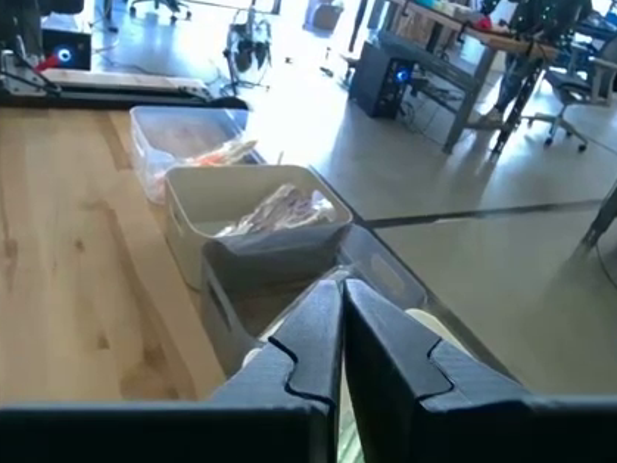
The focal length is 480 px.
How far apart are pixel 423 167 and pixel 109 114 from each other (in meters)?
2.669

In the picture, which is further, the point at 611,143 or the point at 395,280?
the point at 611,143

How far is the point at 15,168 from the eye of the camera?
61.1 centimetres

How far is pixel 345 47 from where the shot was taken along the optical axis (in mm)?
4836

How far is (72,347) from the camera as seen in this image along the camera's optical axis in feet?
1.372

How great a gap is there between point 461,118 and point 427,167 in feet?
1.756

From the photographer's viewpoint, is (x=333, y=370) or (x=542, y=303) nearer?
(x=333, y=370)

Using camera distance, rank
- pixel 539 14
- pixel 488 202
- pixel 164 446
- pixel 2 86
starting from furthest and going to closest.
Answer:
pixel 539 14
pixel 488 202
pixel 2 86
pixel 164 446

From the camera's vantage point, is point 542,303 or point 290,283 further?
point 542,303

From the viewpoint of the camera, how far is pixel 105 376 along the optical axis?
40.2 centimetres

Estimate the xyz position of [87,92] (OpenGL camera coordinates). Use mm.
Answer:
(-383, 242, -819)

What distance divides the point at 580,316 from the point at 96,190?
2.246 metres

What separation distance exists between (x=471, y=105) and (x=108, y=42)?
2.737m

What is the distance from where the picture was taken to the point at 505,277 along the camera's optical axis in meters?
2.326

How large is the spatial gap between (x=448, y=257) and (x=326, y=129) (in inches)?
56.78

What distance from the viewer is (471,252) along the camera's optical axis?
2.450m

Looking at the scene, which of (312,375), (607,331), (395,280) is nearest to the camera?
(312,375)

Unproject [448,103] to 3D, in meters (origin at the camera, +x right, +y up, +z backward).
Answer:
(1.051, 0.958, -3.578)

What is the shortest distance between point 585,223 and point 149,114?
3.132 metres

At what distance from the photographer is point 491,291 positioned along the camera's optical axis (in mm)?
2197

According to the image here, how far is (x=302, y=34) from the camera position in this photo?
16.704ft

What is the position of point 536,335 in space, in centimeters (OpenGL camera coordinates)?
(95.6, -43.4, -200.9)

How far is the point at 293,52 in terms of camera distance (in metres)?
4.754
